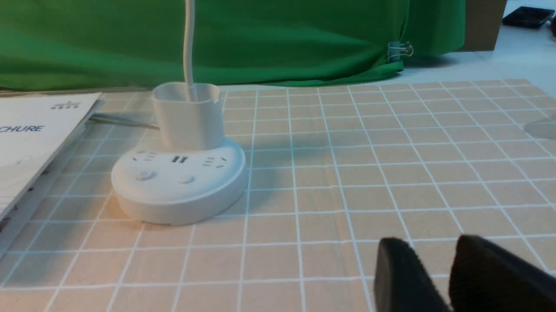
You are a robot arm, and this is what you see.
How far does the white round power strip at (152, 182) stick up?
It stands 1.3 inches high.
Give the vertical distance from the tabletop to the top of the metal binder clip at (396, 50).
Its top is 2.2 inches up.
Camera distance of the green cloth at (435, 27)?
The camera is 24.9 inches from the green cloth at (435, 27).
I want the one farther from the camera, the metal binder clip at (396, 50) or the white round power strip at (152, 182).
The metal binder clip lies farther out.
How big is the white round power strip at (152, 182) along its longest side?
I make the white round power strip at (152, 182) about 5.0 inches.
